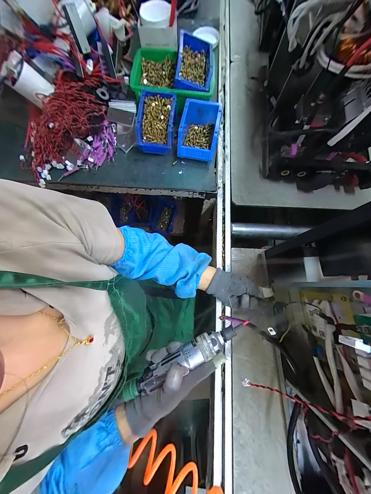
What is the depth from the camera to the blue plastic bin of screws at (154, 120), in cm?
49.1
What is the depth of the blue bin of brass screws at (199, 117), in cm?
48.5
